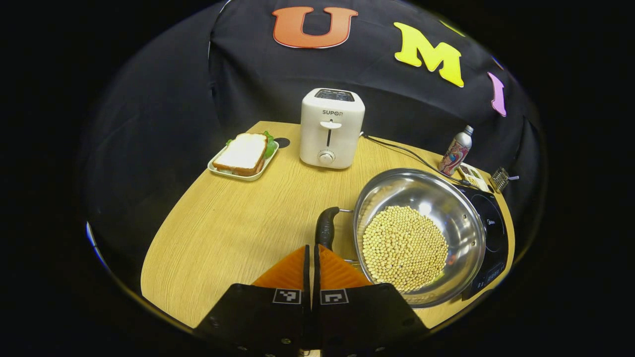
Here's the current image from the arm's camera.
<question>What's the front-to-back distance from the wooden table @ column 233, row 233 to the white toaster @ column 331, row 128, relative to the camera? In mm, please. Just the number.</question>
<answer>36</answer>
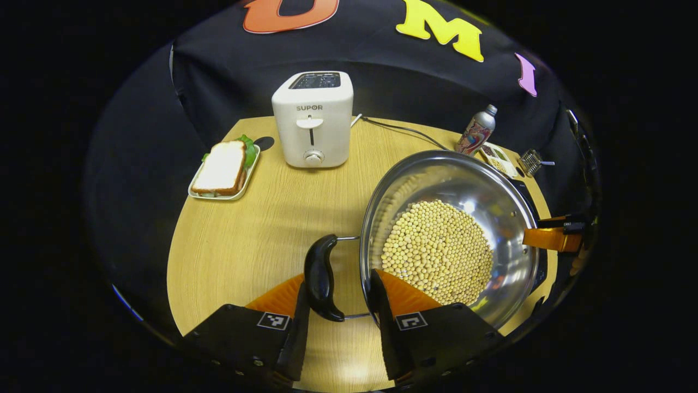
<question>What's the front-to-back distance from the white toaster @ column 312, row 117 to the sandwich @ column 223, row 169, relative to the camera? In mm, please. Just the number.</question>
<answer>41</answer>
